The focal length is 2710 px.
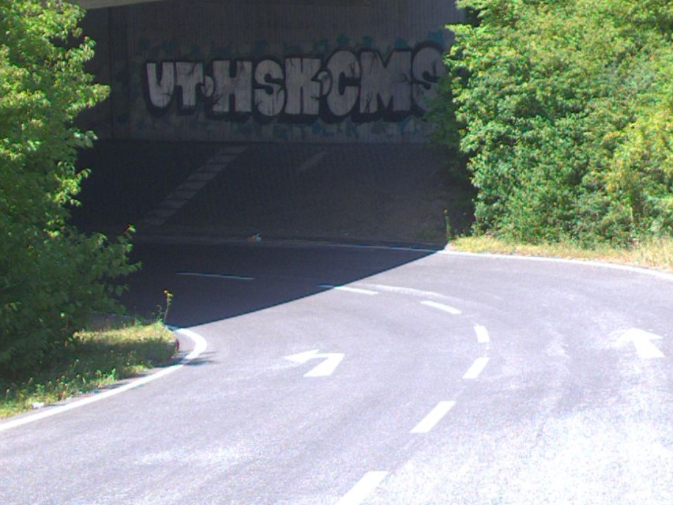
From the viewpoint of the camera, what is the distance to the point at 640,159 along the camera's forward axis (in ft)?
156

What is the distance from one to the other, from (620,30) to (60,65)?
67.2 ft

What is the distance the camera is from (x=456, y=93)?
53678 mm

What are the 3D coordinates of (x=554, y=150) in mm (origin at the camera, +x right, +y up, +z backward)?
(4052, 1881, -50151)

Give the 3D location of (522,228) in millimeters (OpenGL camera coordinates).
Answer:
(3641, 482, -52878)

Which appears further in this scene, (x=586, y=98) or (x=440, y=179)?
(x=440, y=179)

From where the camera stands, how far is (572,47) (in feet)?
163

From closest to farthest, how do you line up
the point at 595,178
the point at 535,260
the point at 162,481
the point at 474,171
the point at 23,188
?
1. the point at 162,481
2. the point at 23,188
3. the point at 535,260
4. the point at 595,178
5. the point at 474,171

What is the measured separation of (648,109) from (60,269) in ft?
68.5

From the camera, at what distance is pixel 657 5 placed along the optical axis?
49.7 metres

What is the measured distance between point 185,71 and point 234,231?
8.64 meters

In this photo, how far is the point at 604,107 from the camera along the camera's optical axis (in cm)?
4874

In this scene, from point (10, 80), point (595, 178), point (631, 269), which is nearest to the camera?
point (10, 80)

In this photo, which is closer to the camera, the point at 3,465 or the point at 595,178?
the point at 3,465

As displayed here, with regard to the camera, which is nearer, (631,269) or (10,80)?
(10,80)

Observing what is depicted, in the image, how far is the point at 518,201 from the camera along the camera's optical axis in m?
51.4

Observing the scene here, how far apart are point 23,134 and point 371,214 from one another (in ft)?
94.5

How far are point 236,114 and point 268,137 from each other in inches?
66.4

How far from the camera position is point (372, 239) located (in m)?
53.4

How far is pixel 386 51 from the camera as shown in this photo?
60747mm

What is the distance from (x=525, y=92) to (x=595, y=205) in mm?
3454

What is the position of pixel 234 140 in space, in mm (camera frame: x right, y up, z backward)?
(-2335, 2576, -62698)

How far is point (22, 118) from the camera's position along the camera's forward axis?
26.7 m
